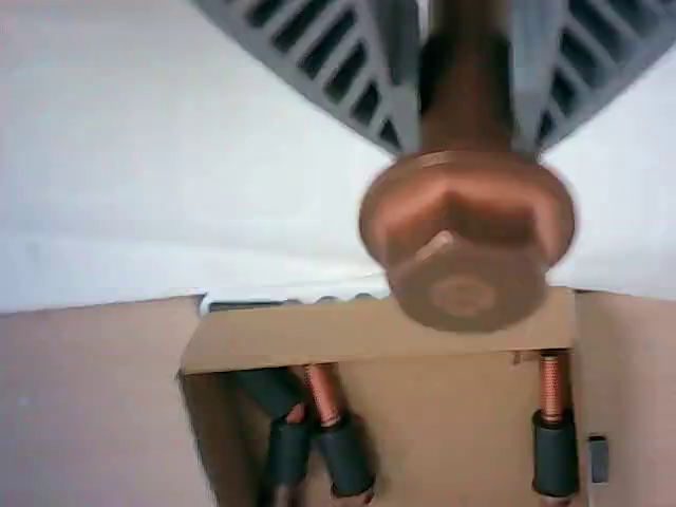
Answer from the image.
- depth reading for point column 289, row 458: 0.333 metres
